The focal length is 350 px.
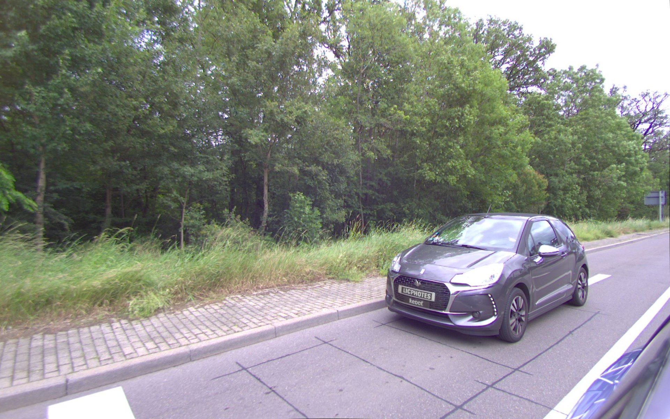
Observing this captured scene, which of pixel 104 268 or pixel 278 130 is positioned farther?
pixel 278 130

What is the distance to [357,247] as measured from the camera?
25.1ft

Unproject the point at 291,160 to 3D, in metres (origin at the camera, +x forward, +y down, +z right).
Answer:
(11.68, -1.48, -1.31)

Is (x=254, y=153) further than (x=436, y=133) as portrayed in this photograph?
No

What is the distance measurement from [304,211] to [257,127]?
296 centimetres

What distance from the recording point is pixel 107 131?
9199 millimetres

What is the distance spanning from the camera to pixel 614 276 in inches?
308

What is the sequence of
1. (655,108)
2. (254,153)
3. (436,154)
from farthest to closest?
(655,108) → (436,154) → (254,153)

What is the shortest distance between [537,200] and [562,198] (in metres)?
5.33

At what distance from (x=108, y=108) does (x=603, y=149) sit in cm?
3884

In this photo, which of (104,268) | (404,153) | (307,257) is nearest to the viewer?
(104,268)

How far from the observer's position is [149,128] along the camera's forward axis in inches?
343

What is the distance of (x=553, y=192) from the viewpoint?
28.2 metres

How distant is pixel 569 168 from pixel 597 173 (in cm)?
259

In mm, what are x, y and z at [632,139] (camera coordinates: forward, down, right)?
(31910, -5859, 27808)

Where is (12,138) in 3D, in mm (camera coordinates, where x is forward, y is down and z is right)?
(7237, -1344, -6639)

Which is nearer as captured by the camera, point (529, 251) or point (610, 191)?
point (529, 251)

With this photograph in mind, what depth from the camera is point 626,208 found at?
144 ft

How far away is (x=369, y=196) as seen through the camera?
61.5 ft

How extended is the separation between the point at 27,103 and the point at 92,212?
7455mm

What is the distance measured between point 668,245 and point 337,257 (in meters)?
16.9

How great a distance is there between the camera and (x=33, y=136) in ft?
23.9

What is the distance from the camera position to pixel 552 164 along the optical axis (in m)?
30.3
